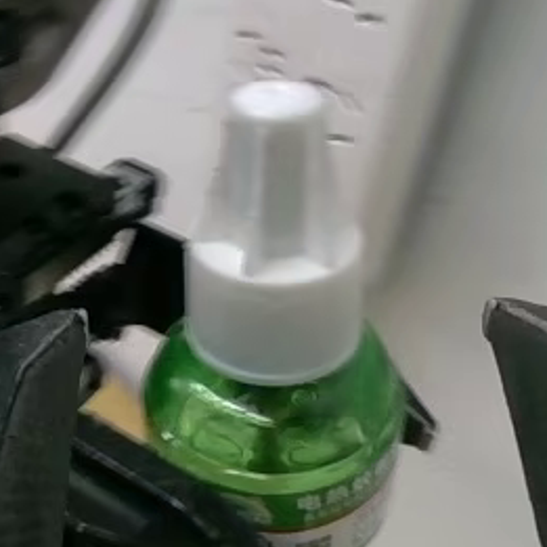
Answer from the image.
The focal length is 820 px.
Question: Let me know the length of the white cap. Report lengths in m. A rough figure will do.
Answer: 0.05 m

Question: With the gripper opened to 0.04 m, will the white cap fit between the fingers? (Y/N)
Answer: Y

